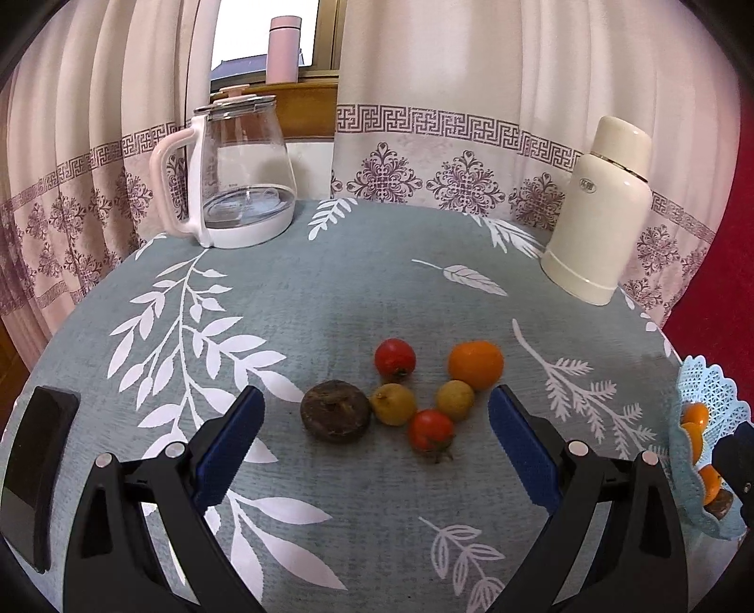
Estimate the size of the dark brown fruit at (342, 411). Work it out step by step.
True size ≈ 4.1 cm
Endpoints: (300, 411), (371, 411)
Size in the image = 371 − 300 = 71 px
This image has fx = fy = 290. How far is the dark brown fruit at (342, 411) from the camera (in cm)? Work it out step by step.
Distance = focal length × true size ÷ size in the image = 290 × 4.1 ÷ 71 = 16.7 cm
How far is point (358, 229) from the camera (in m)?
0.377
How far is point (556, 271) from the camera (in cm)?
33.2
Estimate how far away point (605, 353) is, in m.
0.232
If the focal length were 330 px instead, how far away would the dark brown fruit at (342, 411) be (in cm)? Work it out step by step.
Distance = focal length × true size ÷ size in the image = 330 × 4.1 ÷ 71 = 19.1 cm
